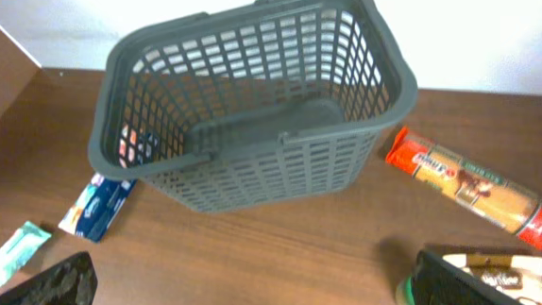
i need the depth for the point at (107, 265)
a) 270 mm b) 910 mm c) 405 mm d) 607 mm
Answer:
d) 607 mm
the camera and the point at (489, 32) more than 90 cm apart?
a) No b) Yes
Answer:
a) No
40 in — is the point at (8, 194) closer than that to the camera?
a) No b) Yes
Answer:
b) Yes
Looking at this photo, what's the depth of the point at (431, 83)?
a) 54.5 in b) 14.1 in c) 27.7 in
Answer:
c) 27.7 in
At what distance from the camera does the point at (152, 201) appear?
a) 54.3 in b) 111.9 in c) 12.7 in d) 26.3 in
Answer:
d) 26.3 in
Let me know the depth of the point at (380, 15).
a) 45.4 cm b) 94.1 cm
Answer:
a) 45.4 cm
